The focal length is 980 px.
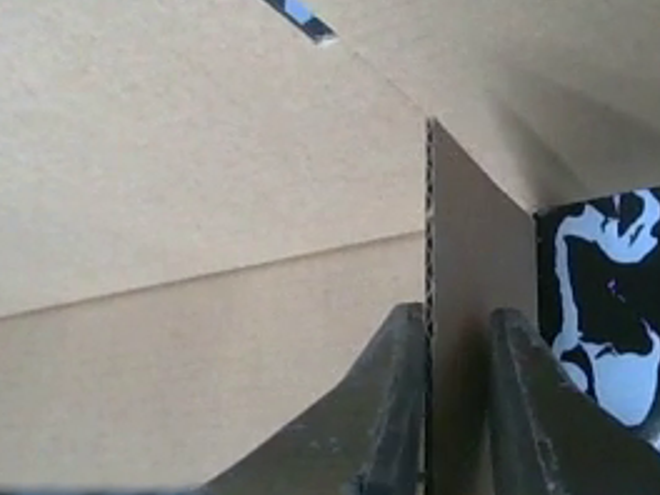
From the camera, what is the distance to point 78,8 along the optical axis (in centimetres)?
14.4

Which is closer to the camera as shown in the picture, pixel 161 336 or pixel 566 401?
pixel 566 401

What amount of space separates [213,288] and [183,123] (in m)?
0.071

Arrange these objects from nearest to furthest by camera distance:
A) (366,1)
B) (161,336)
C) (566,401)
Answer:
(566,401)
(366,1)
(161,336)

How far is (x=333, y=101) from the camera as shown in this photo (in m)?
0.158

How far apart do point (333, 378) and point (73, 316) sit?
0.091m

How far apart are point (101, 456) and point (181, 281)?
0.157 feet

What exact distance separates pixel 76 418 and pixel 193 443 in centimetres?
4.4

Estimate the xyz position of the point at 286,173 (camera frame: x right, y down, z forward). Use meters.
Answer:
(-0.008, -0.014, 0.182)

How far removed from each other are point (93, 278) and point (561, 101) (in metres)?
0.139

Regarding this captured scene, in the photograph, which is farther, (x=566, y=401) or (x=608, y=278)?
(x=608, y=278)

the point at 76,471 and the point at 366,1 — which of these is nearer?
the point at 366,1

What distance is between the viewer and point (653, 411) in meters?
0.173

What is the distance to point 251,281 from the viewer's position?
227 millimetres

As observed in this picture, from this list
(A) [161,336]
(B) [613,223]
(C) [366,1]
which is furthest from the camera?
(A) [161,336]

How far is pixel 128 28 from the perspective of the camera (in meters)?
0.147

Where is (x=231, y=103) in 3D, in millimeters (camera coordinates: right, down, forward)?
(-16, -24, 163)

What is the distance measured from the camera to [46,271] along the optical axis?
24.9 centimetres

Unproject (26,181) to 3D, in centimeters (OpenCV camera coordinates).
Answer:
(-5.9, -1.3, 20.2)

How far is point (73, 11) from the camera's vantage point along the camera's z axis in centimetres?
14.5

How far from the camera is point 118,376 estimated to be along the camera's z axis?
25.1 cm

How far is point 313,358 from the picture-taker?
0.212 metres
